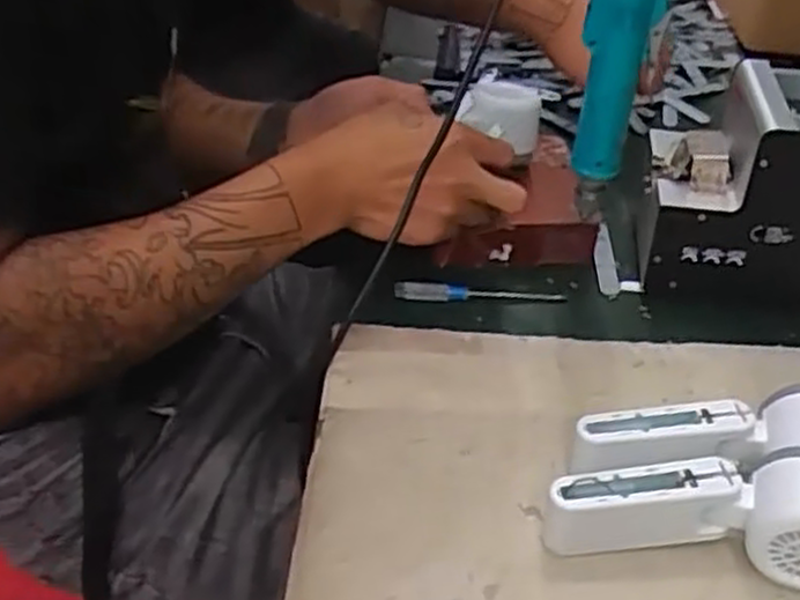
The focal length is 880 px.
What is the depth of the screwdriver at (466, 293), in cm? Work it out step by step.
Edge pixels: (393, 290), (566, 299)
Actual span across the line of sight ~ 12.7 cm
Span in pixels = sqrt((566 - 393)**2 + (299 - 290)**2) = 173 px
Depth = focal length * actual span / span in pixels = 880 * 12.7 / 173 = 64.6 cm
